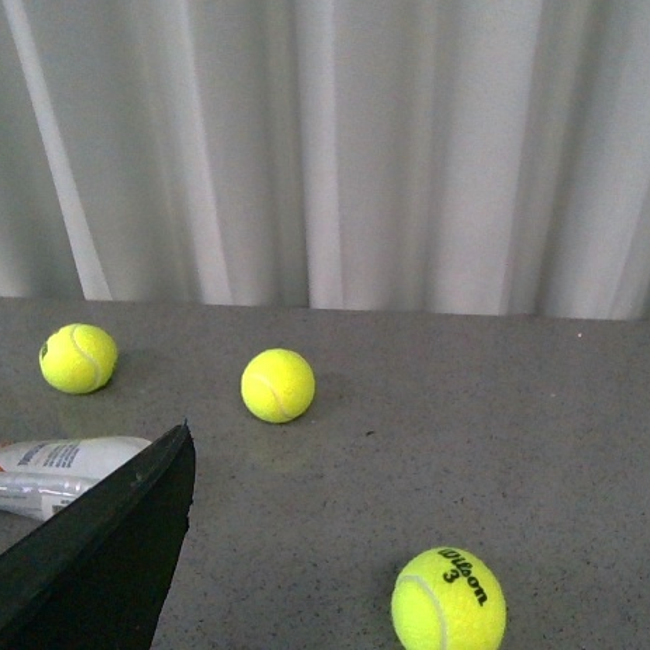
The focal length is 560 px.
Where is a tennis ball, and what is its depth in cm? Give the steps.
Location: (449, 607)
Edge pixels: (392, 598), (503, 598)
Span in pixels = 503 − 392 = 111 px
Actual span ≈ 6.5 cm
Distance from the camera = focal length × actual span / span in pixels = 560 × 6.5 / 111 = 32.8 cm
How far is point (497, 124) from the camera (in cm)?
59.4
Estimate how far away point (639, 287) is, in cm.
71.1
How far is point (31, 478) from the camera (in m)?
0.372
